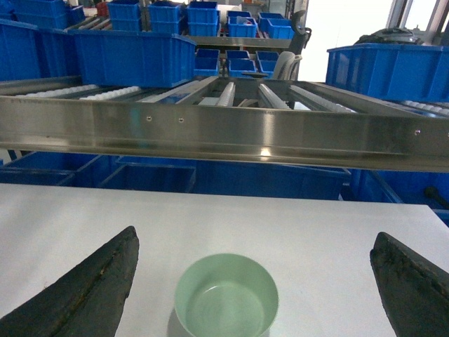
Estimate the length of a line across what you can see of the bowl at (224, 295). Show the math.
True size: about 12.2 cm
Edges: (175, 295), (278, 295)
Apparent size = 278 - 175 = 103 px
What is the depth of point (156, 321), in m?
0.335
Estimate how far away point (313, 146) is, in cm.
50.5
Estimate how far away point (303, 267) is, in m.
0.415
